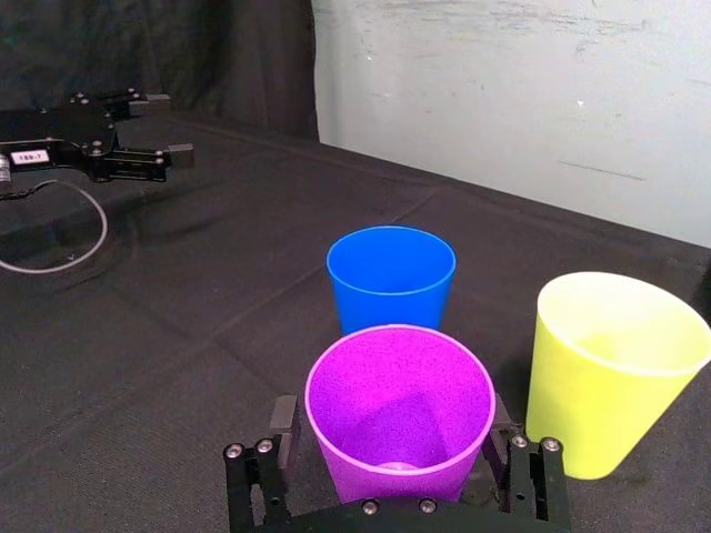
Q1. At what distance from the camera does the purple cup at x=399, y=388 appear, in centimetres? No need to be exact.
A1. 18

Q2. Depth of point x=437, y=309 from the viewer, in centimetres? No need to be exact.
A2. 21

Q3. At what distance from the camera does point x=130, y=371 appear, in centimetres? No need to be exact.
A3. 27

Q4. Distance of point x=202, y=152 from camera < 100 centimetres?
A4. yes

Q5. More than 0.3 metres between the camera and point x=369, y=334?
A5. no

